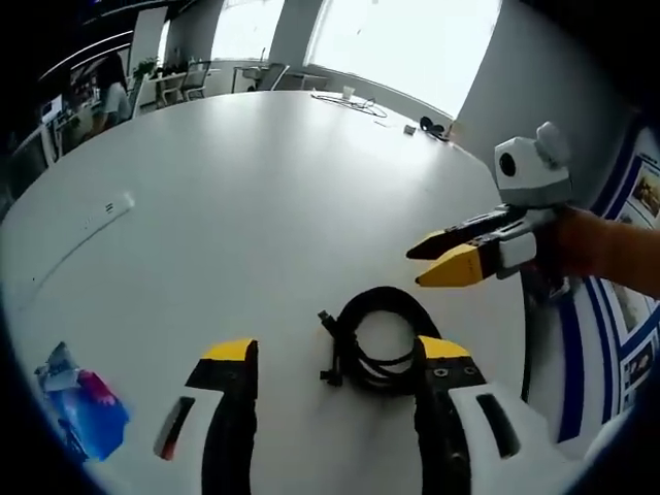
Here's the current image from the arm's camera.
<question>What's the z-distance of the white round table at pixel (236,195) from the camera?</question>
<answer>270 millimetres</answer>
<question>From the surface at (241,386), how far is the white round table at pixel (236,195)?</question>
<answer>257 millimetres</answer>
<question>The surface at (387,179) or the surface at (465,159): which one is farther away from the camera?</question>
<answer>the surface at (465,159)</answer>
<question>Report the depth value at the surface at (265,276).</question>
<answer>203 millimetres</answer>
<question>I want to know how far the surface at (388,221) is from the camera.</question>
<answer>322 millimetres</answer>
